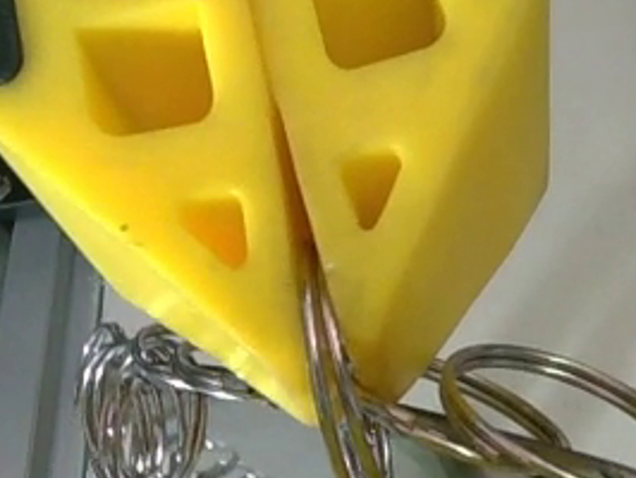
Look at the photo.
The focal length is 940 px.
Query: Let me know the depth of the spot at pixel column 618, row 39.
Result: 0.385 metres.
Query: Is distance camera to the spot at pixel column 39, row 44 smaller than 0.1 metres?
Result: yes
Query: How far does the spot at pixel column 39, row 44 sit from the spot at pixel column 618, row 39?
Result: About 0.347 metres apart.
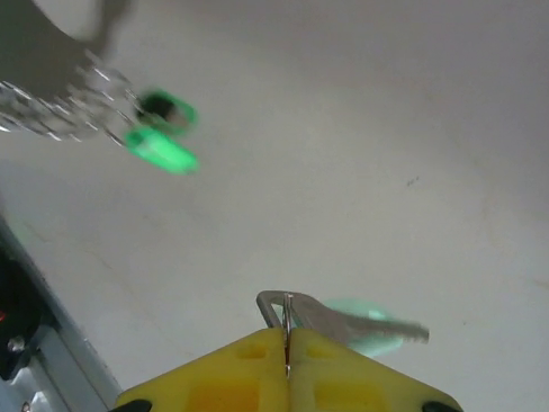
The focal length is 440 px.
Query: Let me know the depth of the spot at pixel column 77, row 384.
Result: 0.338 metres.
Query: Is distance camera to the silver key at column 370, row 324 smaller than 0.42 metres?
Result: yes
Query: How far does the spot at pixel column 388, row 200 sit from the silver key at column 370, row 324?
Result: About 0.067 metres apart.
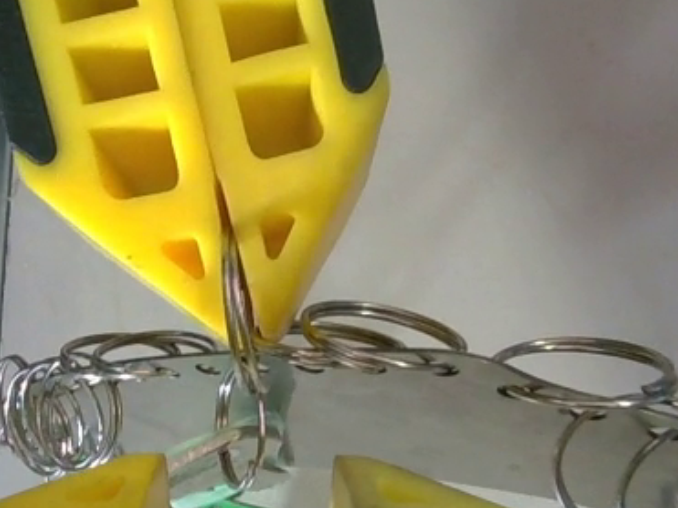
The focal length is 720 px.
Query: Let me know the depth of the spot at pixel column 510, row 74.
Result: 0.365 metres.
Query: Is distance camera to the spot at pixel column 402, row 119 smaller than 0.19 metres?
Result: no
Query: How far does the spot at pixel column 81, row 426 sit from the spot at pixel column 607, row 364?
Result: About 0.232 metres apart.
